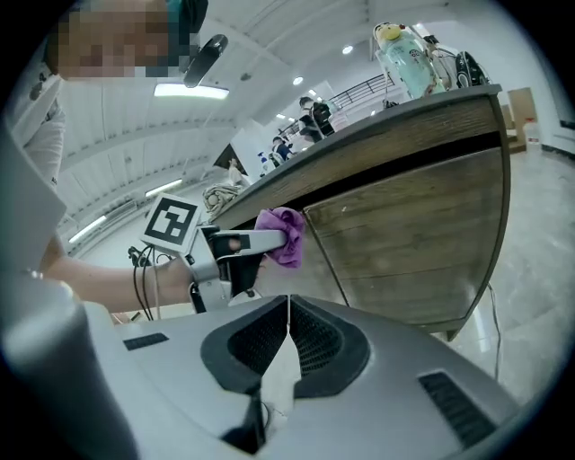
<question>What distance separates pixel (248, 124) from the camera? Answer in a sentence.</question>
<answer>The distance from the camera to pixel (248, 124) is 2.83 metres.</answer>
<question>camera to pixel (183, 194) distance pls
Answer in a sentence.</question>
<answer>From the lens, pixel (183, 194) is about 4.19 metres away.</answer>
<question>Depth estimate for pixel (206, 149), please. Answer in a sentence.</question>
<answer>From the lens, pixel (206, 149) is about 3.40 metres away.</answer>
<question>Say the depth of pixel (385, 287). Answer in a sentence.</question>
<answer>The camera depth at pixel (385, 287) is 0.26 metres.</answer>
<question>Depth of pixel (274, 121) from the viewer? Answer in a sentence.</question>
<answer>Along the camera's viewing axis, pixel (274, 121) is 2.95 metres out.</answer>
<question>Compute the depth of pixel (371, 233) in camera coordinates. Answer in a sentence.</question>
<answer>The distance from the camera to pixel (371, 233) comes out to 0.22 metres.</answer>
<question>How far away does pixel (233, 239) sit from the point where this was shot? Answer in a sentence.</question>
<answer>From the lens, pixel (233, 239) is about 0.16 metres away.</answer>
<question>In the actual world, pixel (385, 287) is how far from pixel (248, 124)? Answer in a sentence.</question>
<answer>As the crow flies, pixel (385, 287) to pixel (248, 124) is 3.95 metres.</answer>
